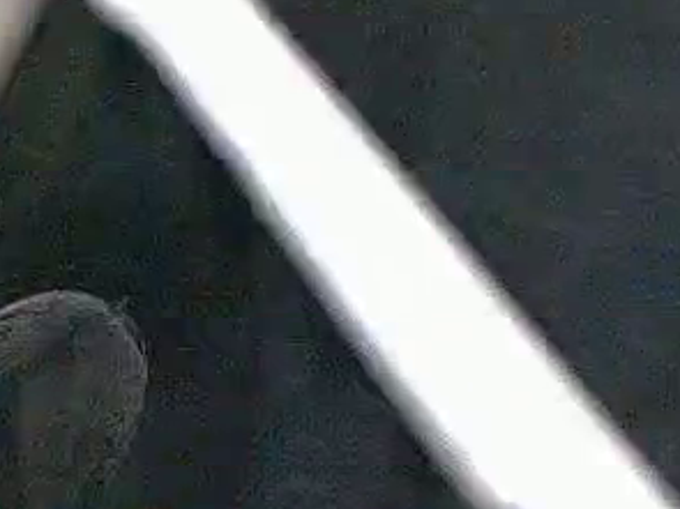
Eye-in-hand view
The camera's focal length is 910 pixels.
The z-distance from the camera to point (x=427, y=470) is 20.3 centimeters.
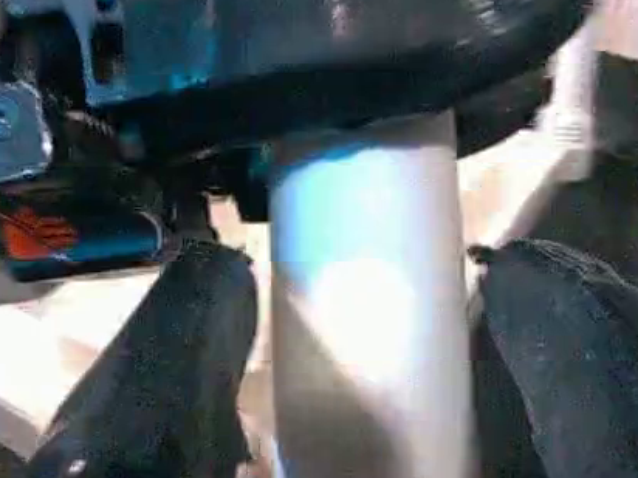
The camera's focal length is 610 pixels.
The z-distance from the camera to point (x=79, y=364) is 30.8 centimeters.
